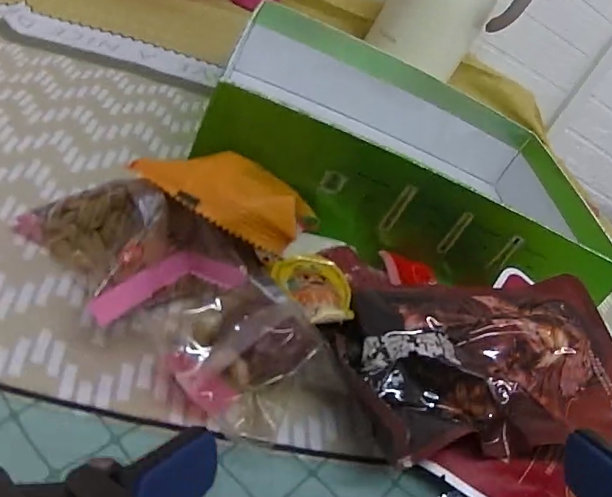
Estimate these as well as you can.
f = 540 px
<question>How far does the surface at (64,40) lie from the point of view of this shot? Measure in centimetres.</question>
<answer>36.3cm</answer>
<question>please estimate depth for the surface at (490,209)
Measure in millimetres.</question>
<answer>274mm</answer>
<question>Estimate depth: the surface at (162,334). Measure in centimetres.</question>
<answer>20.5cm</answer>
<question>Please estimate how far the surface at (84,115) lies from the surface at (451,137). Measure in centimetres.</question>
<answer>31.5cm</answer>
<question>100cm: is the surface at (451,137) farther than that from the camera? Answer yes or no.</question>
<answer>No</answer>
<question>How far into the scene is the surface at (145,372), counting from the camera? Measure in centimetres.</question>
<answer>18.9cm</answer>
